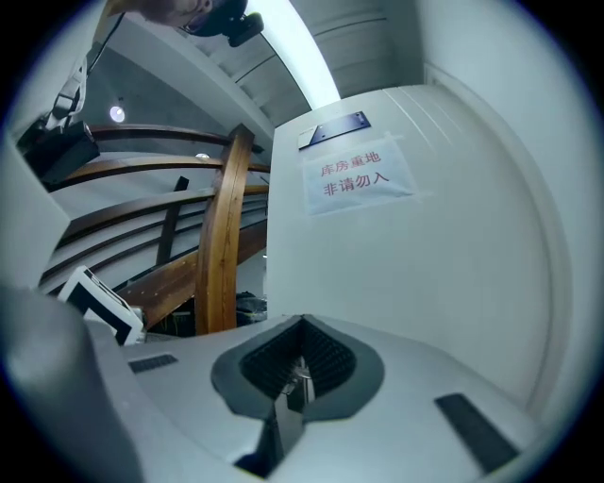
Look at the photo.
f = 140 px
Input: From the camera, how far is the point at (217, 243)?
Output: About 58.5 centimeters
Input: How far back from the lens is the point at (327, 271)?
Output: About 33.0 centimeters
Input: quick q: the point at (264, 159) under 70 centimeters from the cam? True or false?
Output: False
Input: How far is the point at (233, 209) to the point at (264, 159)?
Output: About 75.4 centimeters
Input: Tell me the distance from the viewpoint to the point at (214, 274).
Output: About 54.4 centimeters
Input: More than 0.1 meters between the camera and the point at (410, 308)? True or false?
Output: True
